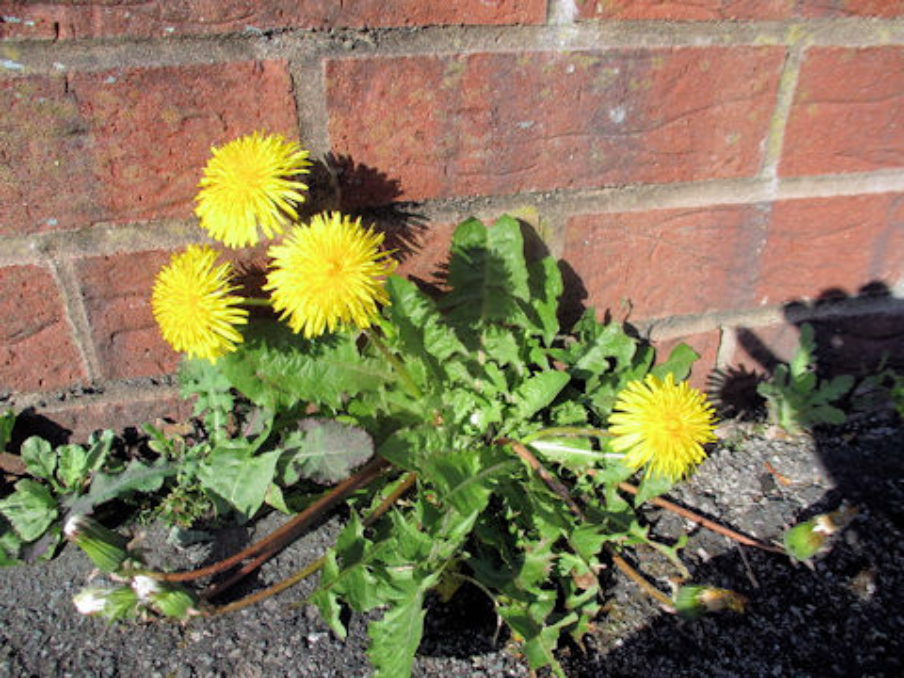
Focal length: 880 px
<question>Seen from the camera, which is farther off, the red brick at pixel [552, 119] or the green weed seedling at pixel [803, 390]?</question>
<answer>The green weed seedling.</answer>
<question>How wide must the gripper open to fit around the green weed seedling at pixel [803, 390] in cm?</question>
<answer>5 cm.</answer>
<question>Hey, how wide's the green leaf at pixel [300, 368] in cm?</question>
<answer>3 cm.</answer>
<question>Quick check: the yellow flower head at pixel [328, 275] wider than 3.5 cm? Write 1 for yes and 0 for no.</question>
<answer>1</answer>
